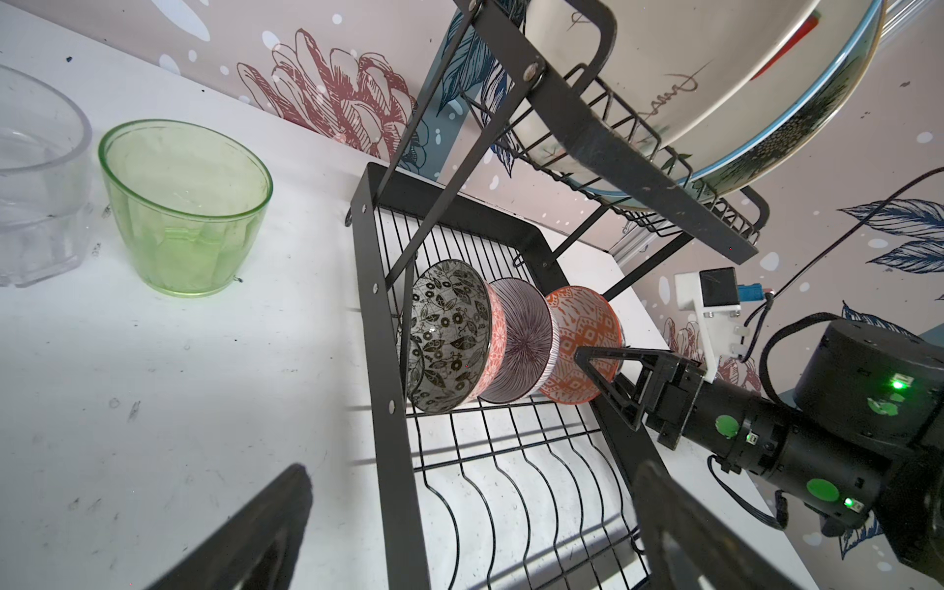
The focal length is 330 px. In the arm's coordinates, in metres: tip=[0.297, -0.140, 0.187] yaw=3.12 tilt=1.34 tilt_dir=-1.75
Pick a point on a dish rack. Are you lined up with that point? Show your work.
Dish rack: at (506, 484)
Where the gripper would land if it went straight down: (304, 581)
Gap right in the image ~ 0.151 m
Gap up in the image ~ 0.073 m
Image right, in the arm's axes = (cos(yaw), sin(yaw)) = (cos(3.12), sin(3.12)) = (-1.000, 0.022)
Image up, in the arm's axes = (-sin(yaw), cos(yaw)) = (-0.022, -1.000)
Move = gap right * image right + gap up * image up = 0.151 * (-1.000, 0.022) + 0.073 * (-0.022, -1.000) = (-0.153, -0.070) m
New position = tip + move = (0.297, -0.140) + (-0.153, -0.070) = (0.144, -0.210) m
Distance to move = sqrt((-0.153)**2 + (-0.070)**2) = 0.168 m
Lined up (within 0.02 m)? 0.168 >= 0.02, so no
